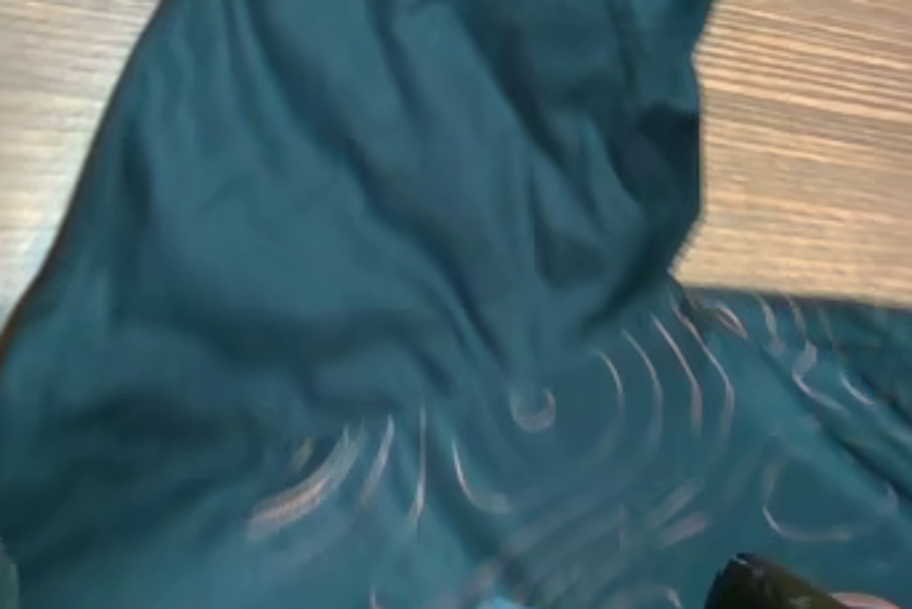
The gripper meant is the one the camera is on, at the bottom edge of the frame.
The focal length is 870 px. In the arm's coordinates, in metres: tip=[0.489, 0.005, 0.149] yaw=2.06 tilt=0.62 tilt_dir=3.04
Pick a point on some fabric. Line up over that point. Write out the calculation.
Fabric: at (373, 405)
Going straight down, the gripper lands at: (156, 422)
Offset right in the picture ≈ 0.065 m
Offset up in the picture ≈ 0.003 m
Picture right, in the arm's axes = (cos(yaw), sin(yaw)) = (cos(2.06), sin(2.06)) = (-0.470, 0.883)
Picture up, in the arm's axes = (-sin(yaw), cos(yaw)) = (-0.883, -0.470)
Move = offset right · picture right + offset up · picture up = 0.065 · (-0.470, 0.883) + 0.003 · (-0.883, -0.470) = (-0.033, 0.056) m
Goal = tip + move = (0.489, 0.005) + (-0.033, 0.056) = (0.456, 0.061) m
Length of the move = √((-0.033)² + 0.056²) = 0.065 m
Lined up to begin with (within 0.02 m)? 0.065 ≥ 0.02, so no
